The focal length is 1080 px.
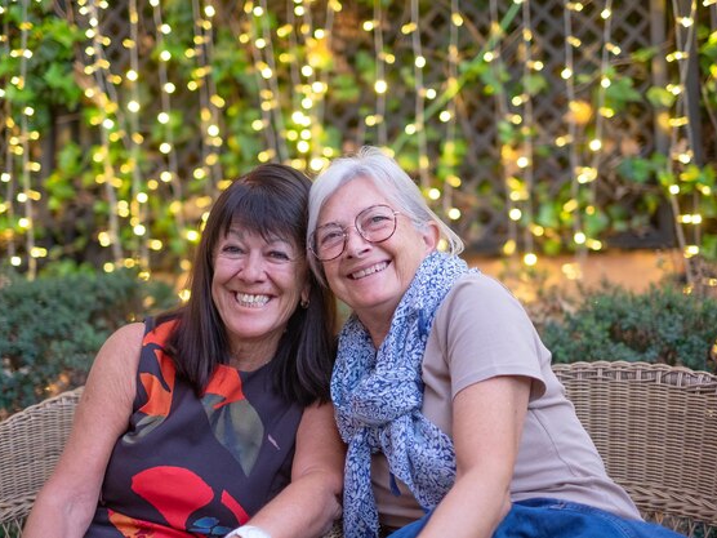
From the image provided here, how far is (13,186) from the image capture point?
5.12 meters

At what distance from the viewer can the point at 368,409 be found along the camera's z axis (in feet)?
7.34

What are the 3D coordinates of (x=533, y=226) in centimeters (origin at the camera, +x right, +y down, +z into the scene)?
(78, -19, 482)

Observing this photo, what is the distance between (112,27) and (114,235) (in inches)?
39.5

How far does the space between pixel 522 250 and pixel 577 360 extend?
4.81 feet

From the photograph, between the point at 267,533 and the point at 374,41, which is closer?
the point at 267,533

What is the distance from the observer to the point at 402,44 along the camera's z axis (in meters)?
4.92

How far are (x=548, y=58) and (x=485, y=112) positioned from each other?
0.37m

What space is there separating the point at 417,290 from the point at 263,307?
0.39 meters

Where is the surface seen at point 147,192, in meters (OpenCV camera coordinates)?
(-1.01, -0.36, 5.15)

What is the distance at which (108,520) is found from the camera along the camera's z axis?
249cm

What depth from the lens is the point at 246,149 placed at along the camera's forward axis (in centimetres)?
497

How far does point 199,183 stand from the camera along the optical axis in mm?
5038

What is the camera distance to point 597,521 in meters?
2.06

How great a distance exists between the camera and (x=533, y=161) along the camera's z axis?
4.89 metres

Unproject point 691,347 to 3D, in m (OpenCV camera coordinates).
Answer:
(1.05, 0.25, 3.41)

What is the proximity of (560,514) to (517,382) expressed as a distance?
0.88 feet

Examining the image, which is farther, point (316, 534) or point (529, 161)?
point (529, 161)

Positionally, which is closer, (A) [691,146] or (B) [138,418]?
(B) [138,418]

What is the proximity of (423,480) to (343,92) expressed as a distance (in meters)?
3.01

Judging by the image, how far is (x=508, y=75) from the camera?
15.7ft
